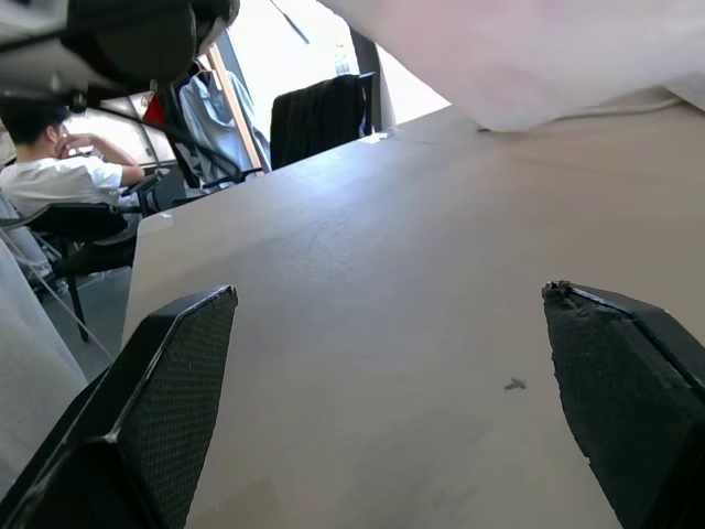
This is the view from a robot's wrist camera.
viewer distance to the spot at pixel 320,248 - 37.6 cm
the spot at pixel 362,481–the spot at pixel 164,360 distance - 11.8 cm
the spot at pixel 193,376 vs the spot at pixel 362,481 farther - The spot at pixel 362,481
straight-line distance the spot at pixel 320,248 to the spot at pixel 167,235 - 26.8 cm
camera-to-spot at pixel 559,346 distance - 9.3 cm
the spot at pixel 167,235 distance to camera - 54.9 cm
